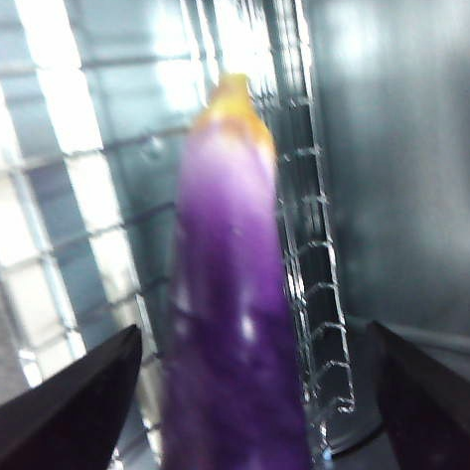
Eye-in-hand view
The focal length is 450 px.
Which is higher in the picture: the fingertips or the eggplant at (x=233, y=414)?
The fingertips.

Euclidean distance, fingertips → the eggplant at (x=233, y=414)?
2.5 cm.

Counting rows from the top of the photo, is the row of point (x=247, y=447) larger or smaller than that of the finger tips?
Larger.

